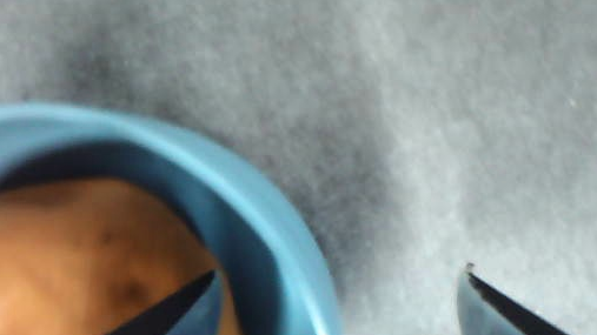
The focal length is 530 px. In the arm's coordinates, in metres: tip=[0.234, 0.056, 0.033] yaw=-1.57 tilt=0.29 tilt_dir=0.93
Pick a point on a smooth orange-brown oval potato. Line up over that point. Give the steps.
Smooth orange-brown oval potato: at (66, 259)
Going straight down, the gripper lands at: (345, 283)
Gap right in the picture: about -0.053 m
Gap up in the picture: about 0.012 m
Picture right, in the arm's axes = (cos(yaw), sin(yaw)) = (cos(-1.57), sin(-1.57)) = (0.001, -1.000)
Picture up, in the arm's axes = (-sin(yaw), cos(yaw)) = (1.000, 0.001)
Move = gap right * picture right + gap up * picture up = -0.053 * (0.001, -1.000) + 0.012 * (1.000, 0.001) = (0.012, 0.053) m
Goal = tip + move = (0.234, 0.056) + (0.012, 0.053) = (0.246, 0.109) m
Length of the move = sqrt(0.012^2 + 0.053^2) = 0.054 m
Lined up before the move (within 0.02 m)? 0.054 >= 0.02, so no
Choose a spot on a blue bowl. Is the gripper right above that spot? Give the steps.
Blue bowl: at (34, 142)
Going straight down, the gripper lands at: (345, 283)
Gap right in the picture: about -0.067 m
Gap up in the picture: about 0.035 m
Picture right, in the arm's axes = (cos(yaw), sin(yaw)) = (cos(-1.57), sin(-1.57)) = (0.001, -1.000)
Picture up, in the arm's axes = (-sin(yaw), cos(yaw)) = (1.000, 0.001)
Move = gap right * picture right + gap up * picture up = -0.067 * (0.001, -1.000) + 0.035 * (1.000, 0.001) = (0.035, 0.067) m
Goal = tip + move = (0.234, 0.056) + (0.035, 0.067) = (0.269, 0.123) m
Length of the move = sqrt(0.035^2 + 0.067^2) = 0.076 m
Lined up (within 0.02 m)? 0.076 >= 0.02, so no
